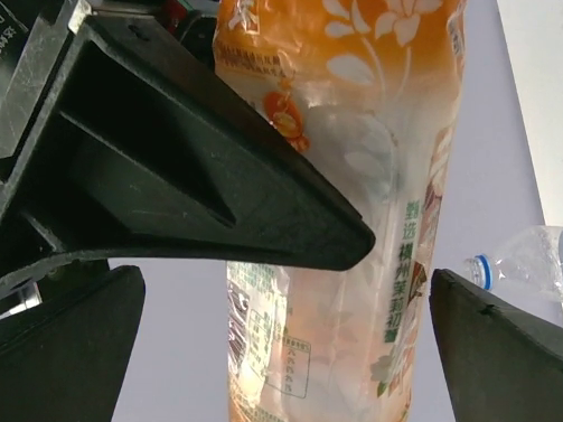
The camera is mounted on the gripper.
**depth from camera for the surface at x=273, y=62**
The camera sees the surface at x=273, y=62 at a depth of 11.2 cm.

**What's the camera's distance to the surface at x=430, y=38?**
The surface at x=430, y=38 has a depth from the camera of 10.4 cm.

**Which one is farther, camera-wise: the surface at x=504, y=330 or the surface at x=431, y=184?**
Of the surface at x=504, y=330 and the surface at x=431, y=184, the one farther from the camera is the surface at x=431, y=184.

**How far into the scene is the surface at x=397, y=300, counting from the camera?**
In this image, the depth of the surface at x=397, y=300 is roughly 13.0 cm.

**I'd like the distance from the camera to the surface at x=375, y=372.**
The z-distance from the camera to the surface at x=375, y=372 is 14.0 cm.

